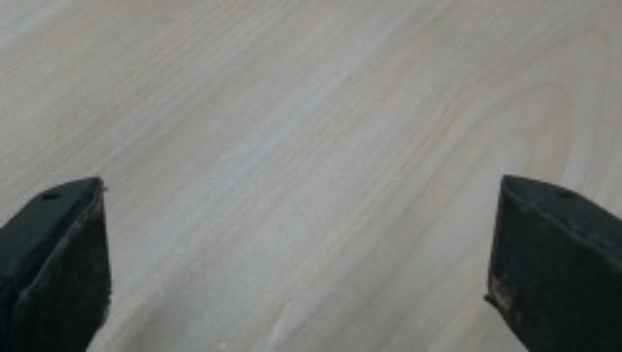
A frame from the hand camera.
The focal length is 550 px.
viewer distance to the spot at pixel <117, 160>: 0.133 m
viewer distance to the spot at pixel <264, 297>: 0.120 m
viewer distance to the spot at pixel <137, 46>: 0.153 m
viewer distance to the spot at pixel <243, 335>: 0.115 m
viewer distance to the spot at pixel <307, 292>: 0.121 m
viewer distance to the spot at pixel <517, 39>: 0.170 m
